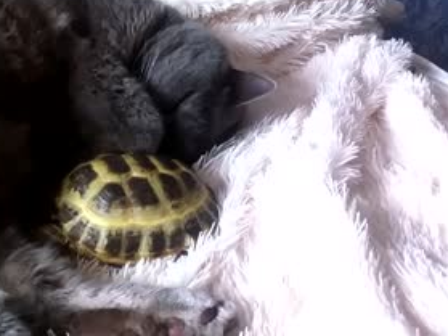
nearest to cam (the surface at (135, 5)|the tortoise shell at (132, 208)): the tortoise shell at (132, 208)
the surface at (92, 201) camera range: 92.5cm
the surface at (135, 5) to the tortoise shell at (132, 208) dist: 22.6cm
